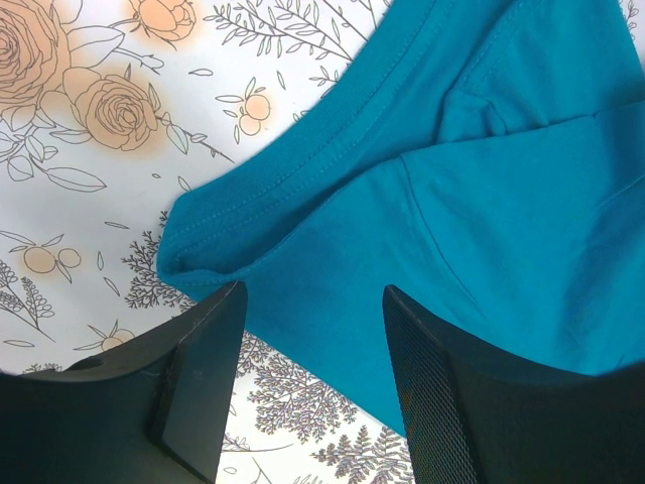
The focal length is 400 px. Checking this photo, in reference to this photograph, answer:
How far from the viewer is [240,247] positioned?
0.169m

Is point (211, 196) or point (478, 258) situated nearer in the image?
point (211, 196)

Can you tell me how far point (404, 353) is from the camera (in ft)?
0.364

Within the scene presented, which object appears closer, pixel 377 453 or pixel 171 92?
pixel 171 92

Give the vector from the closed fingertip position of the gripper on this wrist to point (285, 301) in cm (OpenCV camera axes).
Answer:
(-1.2, 0.8, 3.2)

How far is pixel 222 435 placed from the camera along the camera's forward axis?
11.8 cm

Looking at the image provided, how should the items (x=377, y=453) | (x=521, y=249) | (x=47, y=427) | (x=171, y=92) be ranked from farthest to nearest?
(x=377, y=453), (x=521, y=249), (x=171, y=92), (x=47, y=427)

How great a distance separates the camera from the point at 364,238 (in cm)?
17.6

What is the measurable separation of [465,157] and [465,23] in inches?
2.12

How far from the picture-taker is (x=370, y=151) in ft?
0.551

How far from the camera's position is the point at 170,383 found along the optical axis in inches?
3.01

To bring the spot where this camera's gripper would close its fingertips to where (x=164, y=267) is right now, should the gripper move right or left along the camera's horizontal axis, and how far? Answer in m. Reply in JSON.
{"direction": "left", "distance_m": 0.059}

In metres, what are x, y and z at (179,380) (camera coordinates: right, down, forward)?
(-0.028, 0.028, 0.081)

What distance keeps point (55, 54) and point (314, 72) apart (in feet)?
0.308

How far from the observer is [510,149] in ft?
0.578

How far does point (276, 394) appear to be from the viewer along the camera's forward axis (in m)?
0.199

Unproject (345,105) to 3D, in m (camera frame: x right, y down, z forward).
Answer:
(0.013, -0.057, 0.161)

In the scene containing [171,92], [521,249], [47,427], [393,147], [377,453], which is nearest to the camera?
[47,427]

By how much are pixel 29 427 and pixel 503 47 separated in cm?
19.3

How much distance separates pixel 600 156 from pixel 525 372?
16.9cm

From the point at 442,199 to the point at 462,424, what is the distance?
12.2cm

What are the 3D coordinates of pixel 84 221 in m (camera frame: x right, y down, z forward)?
(-0.092, -0.010, 0.156)

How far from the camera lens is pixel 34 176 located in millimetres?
148

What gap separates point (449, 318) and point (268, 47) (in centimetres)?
15.0

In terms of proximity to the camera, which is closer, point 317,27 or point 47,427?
point 47,427

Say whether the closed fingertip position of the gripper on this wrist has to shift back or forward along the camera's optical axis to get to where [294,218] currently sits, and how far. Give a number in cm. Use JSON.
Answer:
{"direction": "forward", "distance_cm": 2.1}

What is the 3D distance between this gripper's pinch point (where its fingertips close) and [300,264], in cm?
2.8
